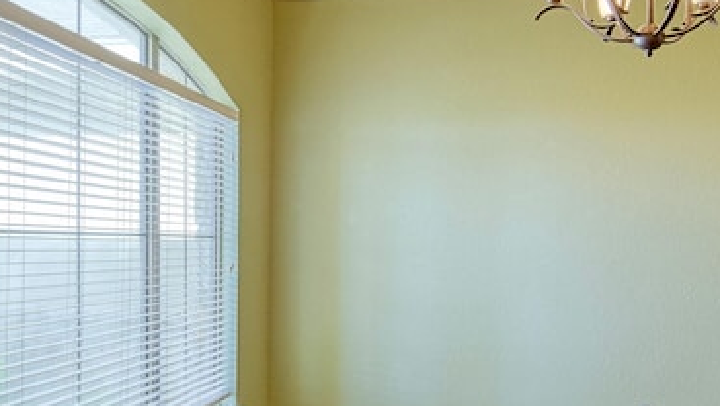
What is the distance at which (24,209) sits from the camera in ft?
7.12

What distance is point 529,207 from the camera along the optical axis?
3.62 metres

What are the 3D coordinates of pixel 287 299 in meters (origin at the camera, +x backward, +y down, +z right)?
(-3.97, 0.64, -0.46)

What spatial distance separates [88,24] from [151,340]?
137cm

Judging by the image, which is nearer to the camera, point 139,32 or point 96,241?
point 96,241

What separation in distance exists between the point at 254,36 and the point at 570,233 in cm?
227

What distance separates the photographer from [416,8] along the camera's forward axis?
12.7 feet

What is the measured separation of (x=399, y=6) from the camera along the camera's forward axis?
3.90 meters

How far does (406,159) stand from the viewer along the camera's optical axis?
12.5 feet

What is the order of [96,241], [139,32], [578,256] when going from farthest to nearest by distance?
[578,256]
[139,32]
[96,241]

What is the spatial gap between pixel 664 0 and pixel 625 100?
61 cm

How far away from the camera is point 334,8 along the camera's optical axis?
4002 mm

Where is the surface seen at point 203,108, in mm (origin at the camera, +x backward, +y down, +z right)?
(-3193, -474, -781)

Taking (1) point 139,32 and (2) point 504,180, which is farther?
(2) point 504,180

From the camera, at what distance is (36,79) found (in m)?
2.20

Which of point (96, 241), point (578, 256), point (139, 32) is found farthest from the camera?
point (578, 256)

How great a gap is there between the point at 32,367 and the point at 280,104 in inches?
91.8

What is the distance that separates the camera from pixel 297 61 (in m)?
4.05

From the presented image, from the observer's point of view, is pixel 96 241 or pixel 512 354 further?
pixel 512 354

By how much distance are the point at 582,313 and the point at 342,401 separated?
1.62 metres

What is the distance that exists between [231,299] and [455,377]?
145 cm

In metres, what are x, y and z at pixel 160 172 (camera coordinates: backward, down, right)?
(-2.92, -0.13, -0.92)

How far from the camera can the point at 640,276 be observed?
3.44 meters
